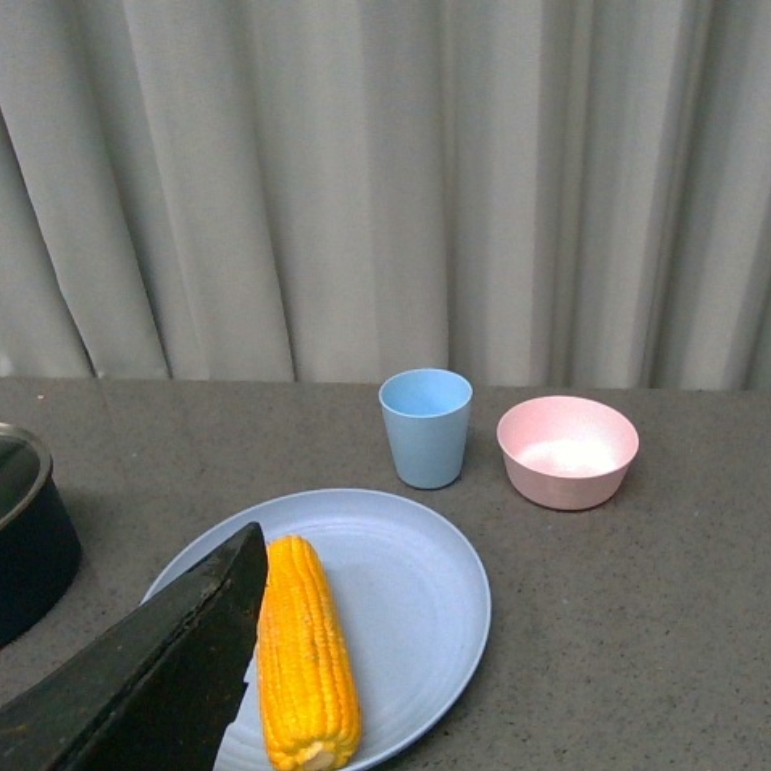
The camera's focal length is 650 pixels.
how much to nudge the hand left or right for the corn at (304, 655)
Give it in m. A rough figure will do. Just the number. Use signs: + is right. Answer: -0.10
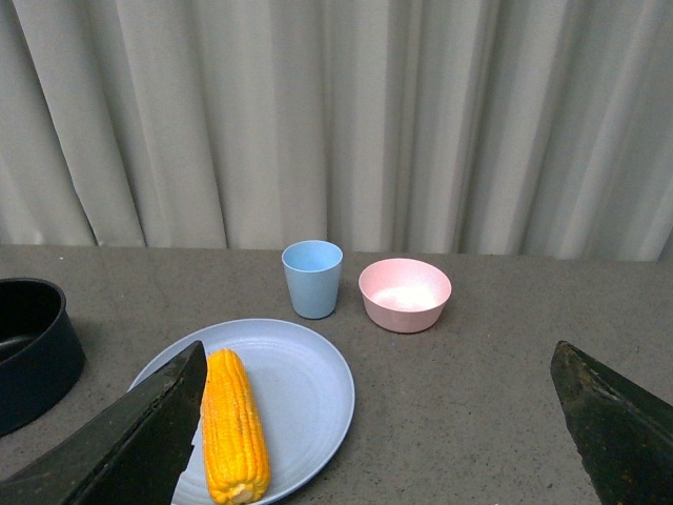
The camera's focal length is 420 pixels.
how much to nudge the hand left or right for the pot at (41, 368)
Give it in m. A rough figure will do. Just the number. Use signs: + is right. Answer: -0.30
